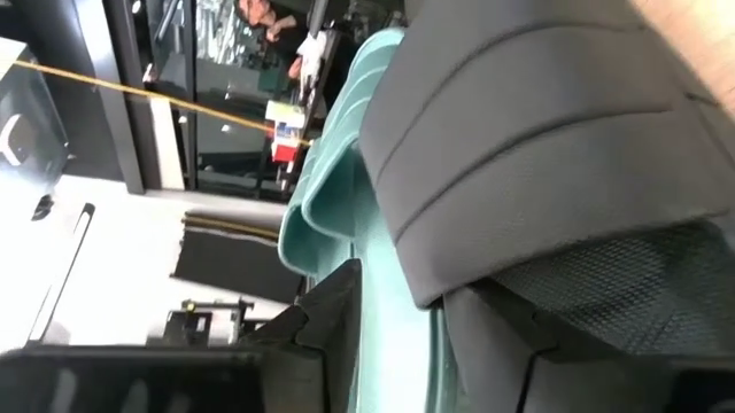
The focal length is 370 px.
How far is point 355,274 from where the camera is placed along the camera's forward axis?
0.091 m

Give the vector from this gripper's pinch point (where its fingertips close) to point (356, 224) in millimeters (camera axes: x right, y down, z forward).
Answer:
(-19, -10, 127)

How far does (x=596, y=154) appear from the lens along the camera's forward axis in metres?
0.066

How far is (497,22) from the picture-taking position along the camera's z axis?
3.13 inches

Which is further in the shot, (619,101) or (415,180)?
(415,180)

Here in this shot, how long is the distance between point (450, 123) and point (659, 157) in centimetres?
4.0

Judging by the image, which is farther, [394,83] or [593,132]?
[394,83]

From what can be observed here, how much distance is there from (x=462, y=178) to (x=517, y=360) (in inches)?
1.51

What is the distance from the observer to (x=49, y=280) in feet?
10.455

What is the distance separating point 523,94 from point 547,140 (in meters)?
0.011

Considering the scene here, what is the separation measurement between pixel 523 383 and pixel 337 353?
32 millimetres

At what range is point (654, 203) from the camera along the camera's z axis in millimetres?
62

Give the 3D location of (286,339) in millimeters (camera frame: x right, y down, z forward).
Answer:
(-14, 21, 60)

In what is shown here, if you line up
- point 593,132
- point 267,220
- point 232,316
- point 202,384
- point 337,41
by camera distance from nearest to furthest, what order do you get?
point 202,384
point 593,132
point 337,41
point 232,316
point 267,220

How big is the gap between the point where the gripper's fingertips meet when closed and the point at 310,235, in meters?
0.205

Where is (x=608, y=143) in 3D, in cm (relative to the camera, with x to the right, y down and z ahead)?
(4.2, -1.2, 6.6)

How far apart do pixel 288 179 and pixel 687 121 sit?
2540 millimetres

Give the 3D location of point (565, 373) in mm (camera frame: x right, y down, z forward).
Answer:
(27, 22, 51)

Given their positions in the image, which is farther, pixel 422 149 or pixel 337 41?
pixel 337 41

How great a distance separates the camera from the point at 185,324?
8.815ft

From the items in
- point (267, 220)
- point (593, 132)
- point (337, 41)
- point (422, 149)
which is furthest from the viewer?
point (267, 220)

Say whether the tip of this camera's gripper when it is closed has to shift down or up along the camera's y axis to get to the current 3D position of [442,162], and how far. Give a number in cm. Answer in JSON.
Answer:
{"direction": "up", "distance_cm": 3.0}

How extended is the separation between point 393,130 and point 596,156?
0.185 feet

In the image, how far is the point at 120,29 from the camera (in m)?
3.144

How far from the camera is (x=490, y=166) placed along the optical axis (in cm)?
7.6

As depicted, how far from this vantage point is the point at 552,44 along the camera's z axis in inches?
2.92

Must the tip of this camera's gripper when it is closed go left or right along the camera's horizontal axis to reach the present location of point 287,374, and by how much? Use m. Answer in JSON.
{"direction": "left", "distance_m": 0.019}
